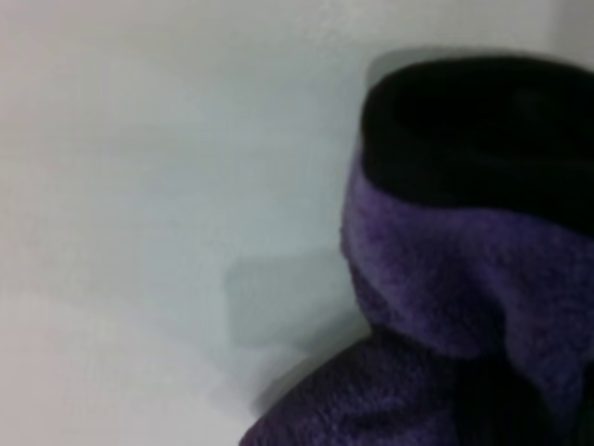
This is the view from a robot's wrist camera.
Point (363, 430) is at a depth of 11.9 cm.
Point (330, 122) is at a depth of 10.7 cm.
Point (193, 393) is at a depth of 14.0 cm.
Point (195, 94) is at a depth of 10.6 cm.
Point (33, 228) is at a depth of 12.5 cm.
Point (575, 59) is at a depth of 9.8 cm.
